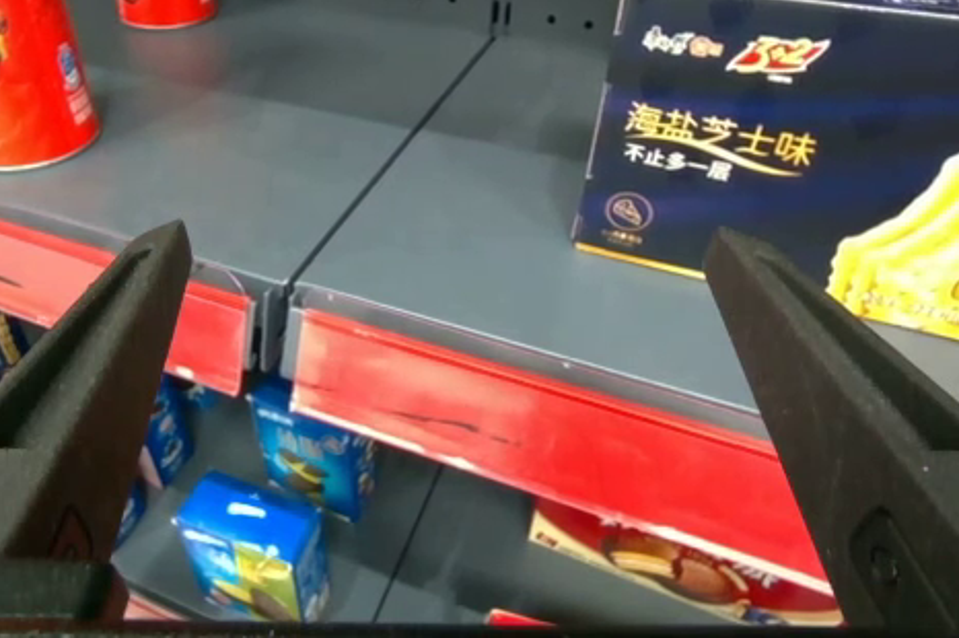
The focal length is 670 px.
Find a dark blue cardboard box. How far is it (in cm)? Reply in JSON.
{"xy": [250, 532], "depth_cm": 51.4}
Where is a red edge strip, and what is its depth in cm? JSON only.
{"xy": [634, 464], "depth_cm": 22.0}
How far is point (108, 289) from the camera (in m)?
0.099
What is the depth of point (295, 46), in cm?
45.9
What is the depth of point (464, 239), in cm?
28.3
